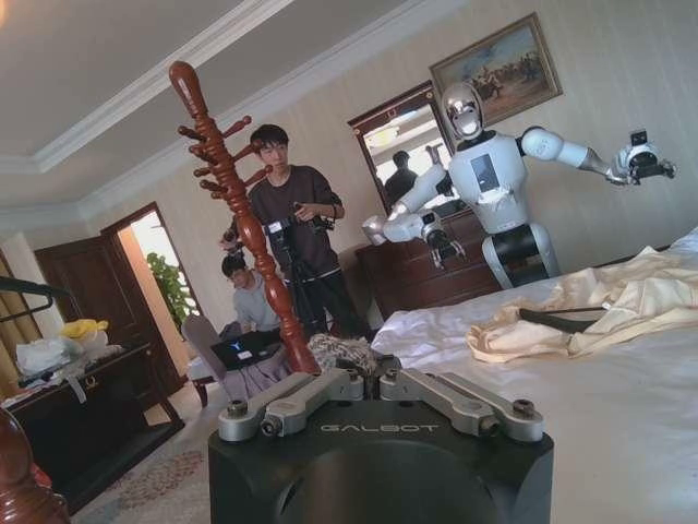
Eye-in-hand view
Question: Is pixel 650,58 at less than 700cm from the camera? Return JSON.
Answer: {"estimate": true}

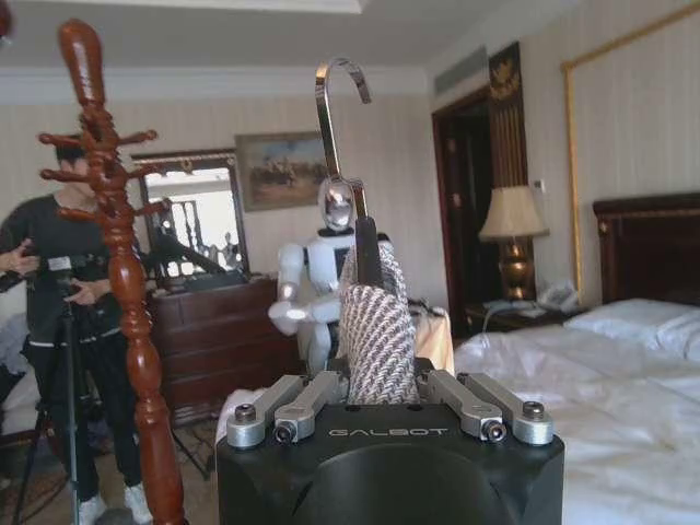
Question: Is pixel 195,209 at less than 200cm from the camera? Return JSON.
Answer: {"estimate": false}

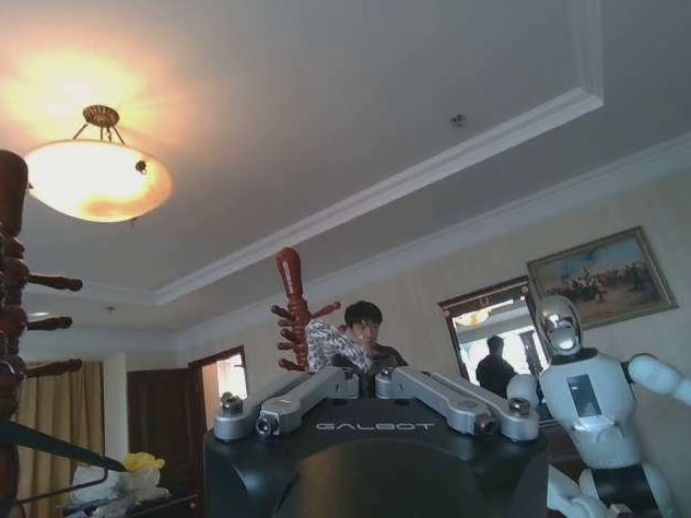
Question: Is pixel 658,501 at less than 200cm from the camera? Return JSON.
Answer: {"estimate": true}

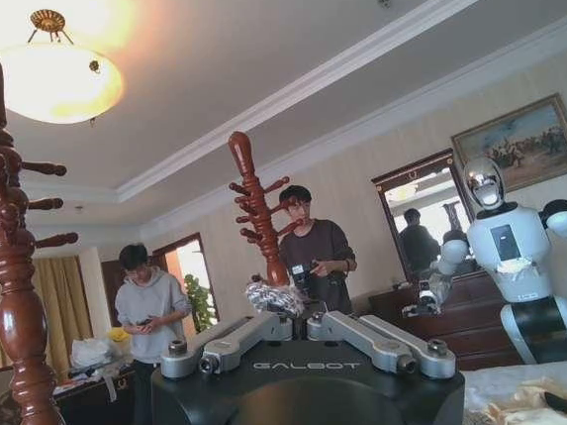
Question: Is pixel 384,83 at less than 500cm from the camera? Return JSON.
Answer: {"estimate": true}

